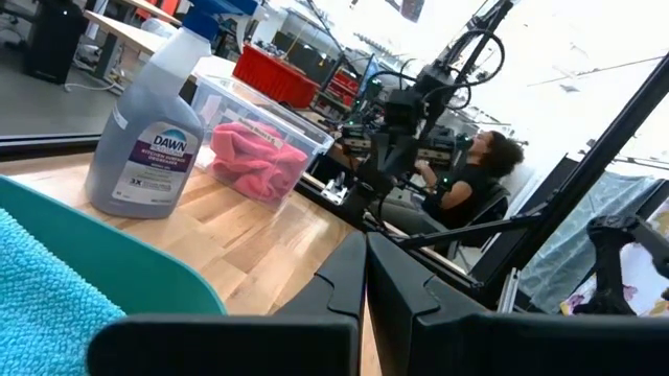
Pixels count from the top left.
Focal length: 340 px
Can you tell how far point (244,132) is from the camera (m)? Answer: Maybe 0.573 metres.
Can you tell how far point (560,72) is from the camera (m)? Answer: Maybe 4.988 metres.
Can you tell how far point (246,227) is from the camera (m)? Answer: Maybe 0.515 metres.
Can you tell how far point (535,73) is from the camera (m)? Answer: Maybe 5.157 metres.
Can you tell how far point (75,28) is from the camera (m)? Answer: Maybe 2.746 metres.
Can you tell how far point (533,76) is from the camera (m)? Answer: Maybe 5.181 metres.
